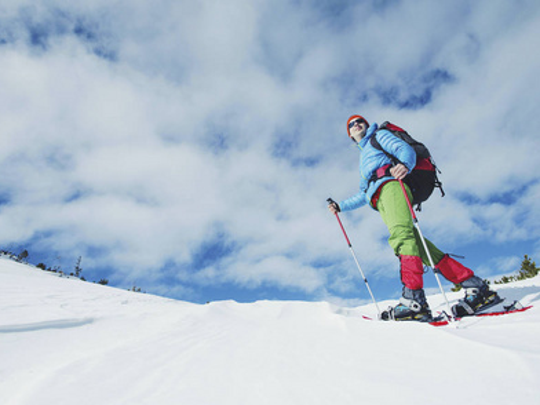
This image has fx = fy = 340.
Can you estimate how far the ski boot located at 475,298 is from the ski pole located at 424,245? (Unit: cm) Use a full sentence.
distance from the ski pole located at 424,245 to the ski boot located at 475,298 is roughly 50 cm

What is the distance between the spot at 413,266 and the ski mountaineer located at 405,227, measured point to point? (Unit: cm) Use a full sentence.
A string stretched from the spot at 413,266 to the ski mountaineer located at 405,227 would measure 27 cm.

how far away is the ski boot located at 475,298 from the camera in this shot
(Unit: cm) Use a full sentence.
The camera is separated from the ski boot located at 475,298 by 225 cm.

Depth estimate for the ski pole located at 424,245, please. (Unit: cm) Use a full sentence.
The camera is separated from the ski pole located at 424,245 by 222 cm.

